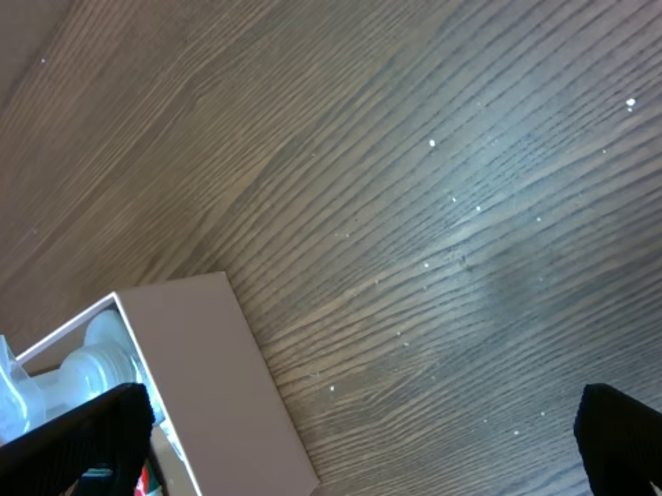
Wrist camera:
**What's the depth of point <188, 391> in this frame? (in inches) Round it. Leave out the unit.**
12

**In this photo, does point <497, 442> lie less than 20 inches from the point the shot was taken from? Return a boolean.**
true

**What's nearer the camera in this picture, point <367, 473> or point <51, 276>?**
point <367, 473>

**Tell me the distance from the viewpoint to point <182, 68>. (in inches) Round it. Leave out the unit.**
15

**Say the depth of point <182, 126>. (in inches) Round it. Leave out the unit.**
15

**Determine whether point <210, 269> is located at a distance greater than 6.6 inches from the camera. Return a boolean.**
true

